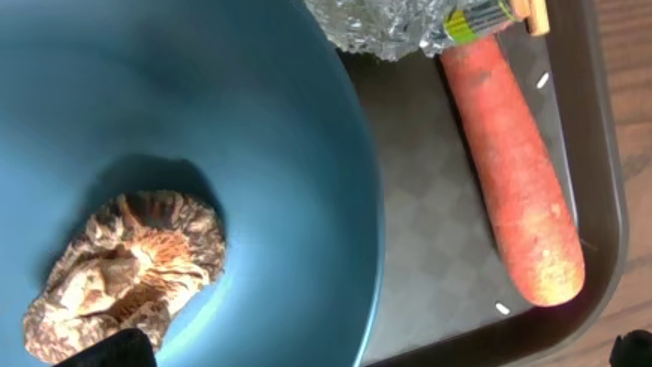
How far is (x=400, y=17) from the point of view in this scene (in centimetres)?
15.7

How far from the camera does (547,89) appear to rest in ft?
0.618

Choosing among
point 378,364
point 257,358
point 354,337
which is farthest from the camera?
point 378,364

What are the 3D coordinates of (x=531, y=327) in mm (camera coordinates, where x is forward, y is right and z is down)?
(191, 85, 59)

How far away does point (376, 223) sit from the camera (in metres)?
0.139

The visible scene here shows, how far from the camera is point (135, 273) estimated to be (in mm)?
158

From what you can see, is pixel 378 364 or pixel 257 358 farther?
pixel 378 364

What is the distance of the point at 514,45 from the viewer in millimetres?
185

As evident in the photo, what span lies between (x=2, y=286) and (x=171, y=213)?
66 mm

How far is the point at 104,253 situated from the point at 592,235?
0.592ft

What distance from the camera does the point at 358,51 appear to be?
164 millimetres

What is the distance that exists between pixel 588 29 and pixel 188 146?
0.504 feet

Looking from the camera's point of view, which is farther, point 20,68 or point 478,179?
point 478,179

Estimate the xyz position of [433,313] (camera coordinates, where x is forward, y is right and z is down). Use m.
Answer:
(0.191, 0.044, 0.052)

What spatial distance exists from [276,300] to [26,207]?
0.283ft

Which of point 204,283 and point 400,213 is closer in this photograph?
point 204,283

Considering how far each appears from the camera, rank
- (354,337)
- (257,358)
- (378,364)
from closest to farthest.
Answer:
1. (354,337)
2. (257,358)
3. (378,364)

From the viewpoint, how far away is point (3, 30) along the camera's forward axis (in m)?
0.158

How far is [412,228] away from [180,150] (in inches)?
3.49

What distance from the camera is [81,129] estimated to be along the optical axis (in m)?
0.169

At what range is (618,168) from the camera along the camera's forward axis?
0.588 ft

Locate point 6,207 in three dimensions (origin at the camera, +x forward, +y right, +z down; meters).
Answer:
(0.170, -0.102, 0.008)
